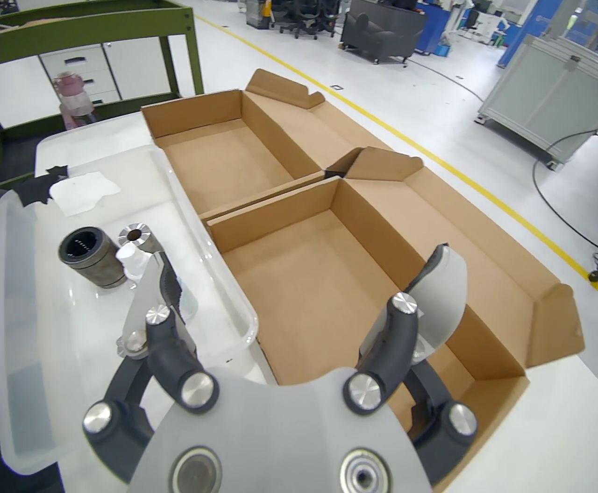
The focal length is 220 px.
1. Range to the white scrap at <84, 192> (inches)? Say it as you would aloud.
twelve inches
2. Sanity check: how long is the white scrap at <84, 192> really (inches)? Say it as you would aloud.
three inches
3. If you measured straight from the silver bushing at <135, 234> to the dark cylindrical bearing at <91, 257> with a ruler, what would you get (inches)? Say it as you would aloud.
two inches
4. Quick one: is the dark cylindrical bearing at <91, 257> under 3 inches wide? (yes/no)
yes
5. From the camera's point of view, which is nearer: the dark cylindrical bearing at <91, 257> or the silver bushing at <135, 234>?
the dark cylindrical bearing
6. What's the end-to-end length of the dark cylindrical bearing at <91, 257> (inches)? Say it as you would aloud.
three inches
